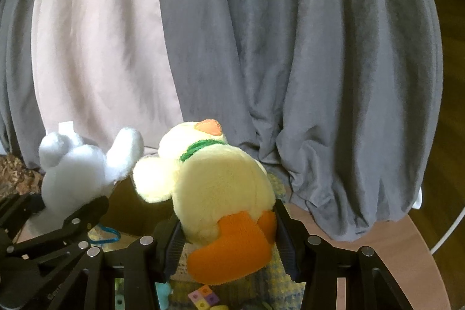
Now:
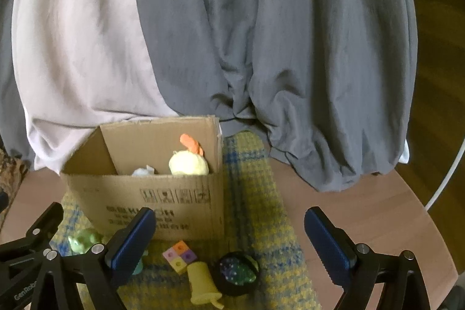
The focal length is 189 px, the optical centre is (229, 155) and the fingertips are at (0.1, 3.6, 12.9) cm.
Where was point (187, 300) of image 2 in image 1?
out of view
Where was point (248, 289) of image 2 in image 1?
out of view
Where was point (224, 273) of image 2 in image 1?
out of view
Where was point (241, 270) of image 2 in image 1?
out of view
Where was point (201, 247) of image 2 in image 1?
[222, 290]
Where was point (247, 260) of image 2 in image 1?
[264, 307]
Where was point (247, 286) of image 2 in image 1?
out of view
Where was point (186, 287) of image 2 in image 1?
out of view
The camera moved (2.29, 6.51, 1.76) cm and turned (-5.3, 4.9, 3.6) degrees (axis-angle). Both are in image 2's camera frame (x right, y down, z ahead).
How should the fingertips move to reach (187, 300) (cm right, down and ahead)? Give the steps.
In image 1: out of view, so can't triangulate
Estimated depth ≈ 19.8 cm
Right of the camera ≈ -5.7 cm
Down from the camera ≈ 19.9 cm
From the fingertips = (right, down, depth) - fingertips = (-5.7, 19.9, 19.8) - (0.1, 3.6, 12.9) = (-5.8, 16.3, 6.9) cm
Between the fingers? no
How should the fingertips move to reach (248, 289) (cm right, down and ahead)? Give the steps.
In image 1: out of view, so can't triangulate
Estimated depth ≈ 18.7 cm
Right of the camera ≈ 2.4 cm
Down from the camera ≈ 16.4 cm
From the fingertips = (right, down, depth) - fingertips = (2.4, 16.4, 18.7) - (0.1, 3.6, 12.9) = (2.3, 12.8, 5.8) cm
Between the fingers? no
